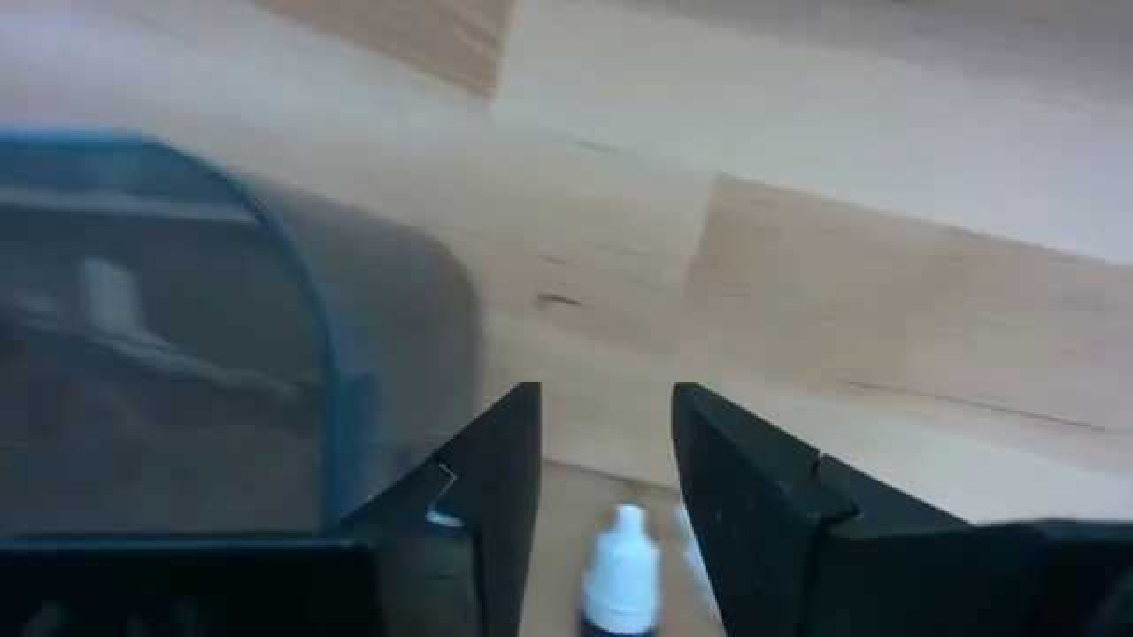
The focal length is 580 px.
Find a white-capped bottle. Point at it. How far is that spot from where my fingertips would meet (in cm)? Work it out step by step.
Where the fingertips would meet: at (619, 414), depth: about 10.9 cm
White-capped bottle: at (618, 567), depth: about 13.6 cm
Forward = object depth - fingertip depth = 13.6 - 10.9 = 2.7 cm
Right of the fingertips: about 0.3 cm
Down from the fingertips: about 4.1 cm
Straight-line distance = sqrt(forward^2 + right^2 + down^2) = sqrt(2.7^2 + 0.3^2 + 4.1^2) = 4.9 cm
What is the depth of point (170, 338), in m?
0.148
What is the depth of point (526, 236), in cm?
13.4
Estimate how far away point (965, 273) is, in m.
0.124
